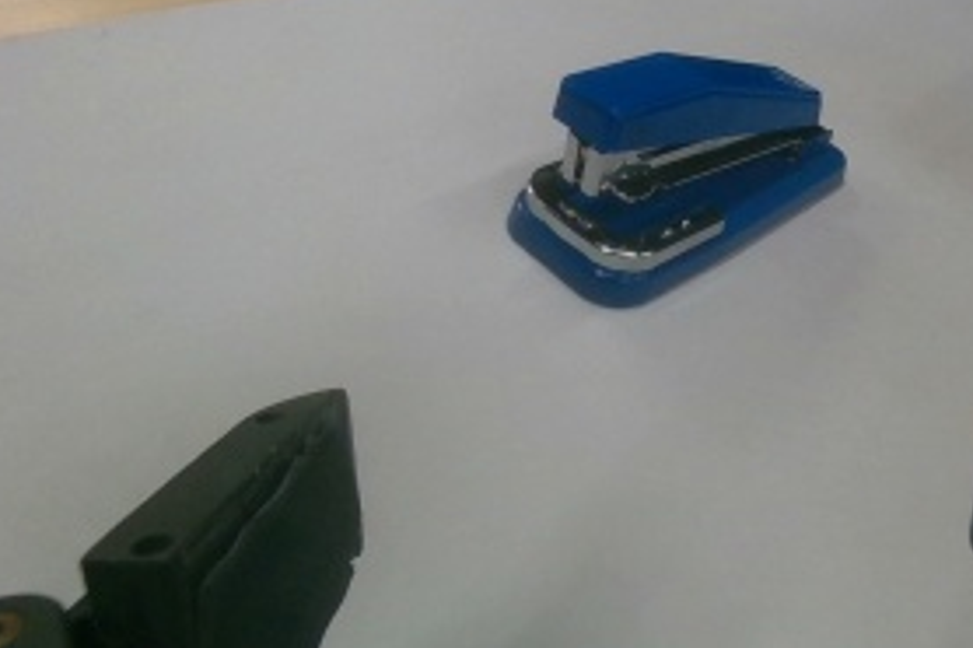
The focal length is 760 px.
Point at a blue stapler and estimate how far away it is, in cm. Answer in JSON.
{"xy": [701, 155], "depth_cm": 24.4}
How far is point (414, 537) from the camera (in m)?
0.168
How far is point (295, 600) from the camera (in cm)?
7.8
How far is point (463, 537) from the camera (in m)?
0.170
